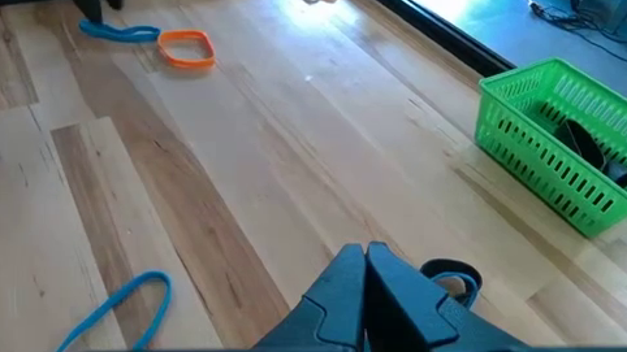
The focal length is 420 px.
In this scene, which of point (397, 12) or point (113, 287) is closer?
point (113, 287)

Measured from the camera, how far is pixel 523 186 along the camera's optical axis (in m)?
0.343

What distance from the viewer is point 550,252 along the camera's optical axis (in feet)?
0.977

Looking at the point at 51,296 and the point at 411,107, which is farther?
the point at 411,107

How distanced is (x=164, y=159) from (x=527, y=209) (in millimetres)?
284

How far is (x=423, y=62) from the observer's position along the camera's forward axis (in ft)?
1.520

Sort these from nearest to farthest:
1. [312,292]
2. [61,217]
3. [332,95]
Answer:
[312,292] < [61,217] < [332,95]

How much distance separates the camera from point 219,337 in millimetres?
233

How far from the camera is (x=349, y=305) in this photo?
0.226 ft

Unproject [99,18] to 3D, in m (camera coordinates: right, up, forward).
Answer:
(-0.188, 0.138, 0.379)

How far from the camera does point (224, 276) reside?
26.0 centimetres

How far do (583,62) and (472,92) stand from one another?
234.4cm

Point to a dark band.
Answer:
(453, 277)

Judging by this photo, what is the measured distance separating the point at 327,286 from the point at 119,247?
0.228 m

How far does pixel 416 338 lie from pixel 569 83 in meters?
0.399

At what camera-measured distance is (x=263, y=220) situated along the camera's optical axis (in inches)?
11.51

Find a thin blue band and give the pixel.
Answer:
(117, 312)

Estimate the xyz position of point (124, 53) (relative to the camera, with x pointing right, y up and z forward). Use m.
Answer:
(-0.181, 0.117, 0.413)

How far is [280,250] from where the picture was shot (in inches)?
10.90
